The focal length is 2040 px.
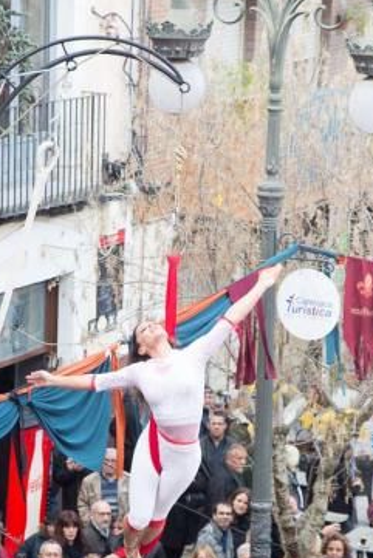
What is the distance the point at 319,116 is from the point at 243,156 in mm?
1006

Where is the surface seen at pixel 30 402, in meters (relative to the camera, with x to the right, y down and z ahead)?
(-1.11, 0.88, 14.50)

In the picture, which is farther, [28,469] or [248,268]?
[248,268]

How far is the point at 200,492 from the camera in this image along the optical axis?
17141 mm

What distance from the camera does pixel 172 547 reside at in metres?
17.2

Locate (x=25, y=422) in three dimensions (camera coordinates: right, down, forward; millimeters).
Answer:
(-1163, 1039, 14715)

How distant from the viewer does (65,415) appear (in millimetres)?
14755

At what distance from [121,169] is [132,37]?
67.8 inches

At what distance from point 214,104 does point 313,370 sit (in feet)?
12.4

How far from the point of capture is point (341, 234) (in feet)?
60.7

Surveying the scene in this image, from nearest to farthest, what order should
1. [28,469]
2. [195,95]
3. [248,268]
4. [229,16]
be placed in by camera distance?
[195,95] < [28,469] < [248,268] < [229,16]

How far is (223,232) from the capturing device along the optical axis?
61.9ft

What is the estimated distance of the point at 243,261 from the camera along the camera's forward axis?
18864mm

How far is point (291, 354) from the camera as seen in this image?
57.6 ft

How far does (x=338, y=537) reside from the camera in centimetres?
1514

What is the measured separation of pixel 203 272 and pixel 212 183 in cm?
92

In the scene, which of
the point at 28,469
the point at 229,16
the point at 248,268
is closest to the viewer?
the point at 28,469

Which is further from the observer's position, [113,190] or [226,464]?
[113,190]

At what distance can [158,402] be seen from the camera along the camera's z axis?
9.68m

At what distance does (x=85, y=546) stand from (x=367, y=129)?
460 cm

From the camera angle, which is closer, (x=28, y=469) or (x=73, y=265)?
(x=28, y=469)

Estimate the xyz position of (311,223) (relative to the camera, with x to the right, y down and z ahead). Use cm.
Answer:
(117, -52, 1913)

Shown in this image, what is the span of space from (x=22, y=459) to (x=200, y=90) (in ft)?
11.8
